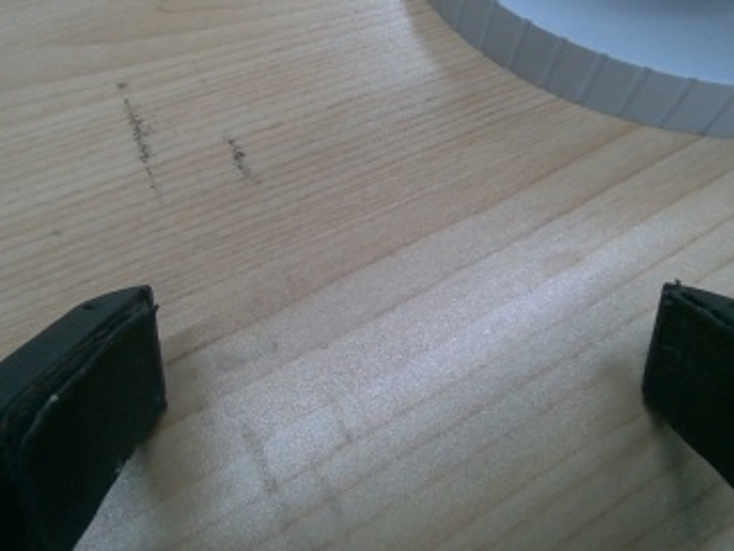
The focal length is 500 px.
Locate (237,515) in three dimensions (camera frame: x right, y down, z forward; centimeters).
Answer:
(-2.4, 4.5, 9.2)

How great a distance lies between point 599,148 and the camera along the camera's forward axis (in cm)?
13.5

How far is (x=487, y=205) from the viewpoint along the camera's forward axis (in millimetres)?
124

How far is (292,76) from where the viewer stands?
143 millimetres

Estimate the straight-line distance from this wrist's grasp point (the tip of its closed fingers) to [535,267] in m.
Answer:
0.04

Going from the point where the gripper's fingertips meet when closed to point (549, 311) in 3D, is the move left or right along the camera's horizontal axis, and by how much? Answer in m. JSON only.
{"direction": "right", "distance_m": 0.036}

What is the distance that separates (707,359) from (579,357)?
1.59 inches

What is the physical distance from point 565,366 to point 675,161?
0.07 metres

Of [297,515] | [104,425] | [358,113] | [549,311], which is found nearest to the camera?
[104,425]

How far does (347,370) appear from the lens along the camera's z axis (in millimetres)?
105

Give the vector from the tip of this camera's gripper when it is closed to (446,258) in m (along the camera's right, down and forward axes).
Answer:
(0.013, -0.012, 0.002)

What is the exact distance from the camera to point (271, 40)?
0.15 meters

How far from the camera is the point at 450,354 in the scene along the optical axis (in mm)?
108

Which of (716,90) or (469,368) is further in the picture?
(716,90)

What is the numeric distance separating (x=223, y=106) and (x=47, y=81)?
2.03 inches

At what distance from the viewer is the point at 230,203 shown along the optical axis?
12.2 cm

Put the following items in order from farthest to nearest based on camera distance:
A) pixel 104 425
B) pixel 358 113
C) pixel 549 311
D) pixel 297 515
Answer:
1. pixel 358 113
2. pixel 549 311
3. pixel 297 515
4. pixel 104 425

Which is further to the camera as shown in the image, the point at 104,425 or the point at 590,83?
the point at 590,83

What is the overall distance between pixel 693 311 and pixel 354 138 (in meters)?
0.09

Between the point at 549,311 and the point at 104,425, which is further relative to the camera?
the point at 549,311

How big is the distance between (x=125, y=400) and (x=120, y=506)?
0.106 ft

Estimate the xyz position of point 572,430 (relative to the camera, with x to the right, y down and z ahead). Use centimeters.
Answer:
(4.2, 3.2, 10.2)

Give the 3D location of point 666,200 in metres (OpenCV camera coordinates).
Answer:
(0.075, -0.019, 0.127)

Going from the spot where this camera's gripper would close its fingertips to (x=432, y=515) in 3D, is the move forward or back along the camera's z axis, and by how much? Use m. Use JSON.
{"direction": "back", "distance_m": 0.020}

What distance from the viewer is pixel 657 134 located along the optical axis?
0.14 m

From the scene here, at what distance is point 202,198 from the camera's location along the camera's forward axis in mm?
123
